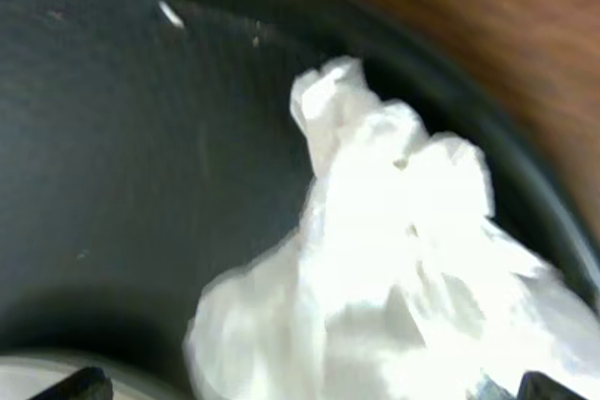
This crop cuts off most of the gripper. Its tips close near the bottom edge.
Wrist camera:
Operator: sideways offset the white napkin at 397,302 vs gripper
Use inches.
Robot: Right: 0.9 inches
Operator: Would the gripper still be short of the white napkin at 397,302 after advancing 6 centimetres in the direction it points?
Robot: No
